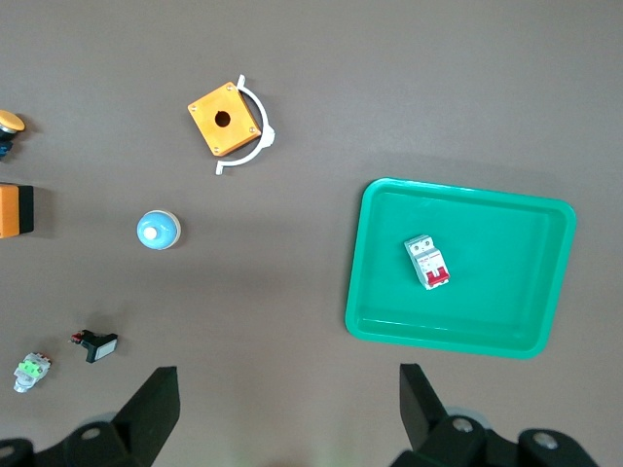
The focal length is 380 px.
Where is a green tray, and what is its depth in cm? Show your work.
Position in the image: (502, 243)
Edge pixels: (354, 256), (562, 282)
Size in the image = sqrt((562 - 354)^2 + (282 - 256)^2) = 210 px
Physical size ≈ 32.8 cm
Depth = focal length * physical size / size in the image = 380 * 32.8 / 210 = 59.4 cm
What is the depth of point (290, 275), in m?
0.62
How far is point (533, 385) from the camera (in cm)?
64.7
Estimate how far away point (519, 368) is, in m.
0.64
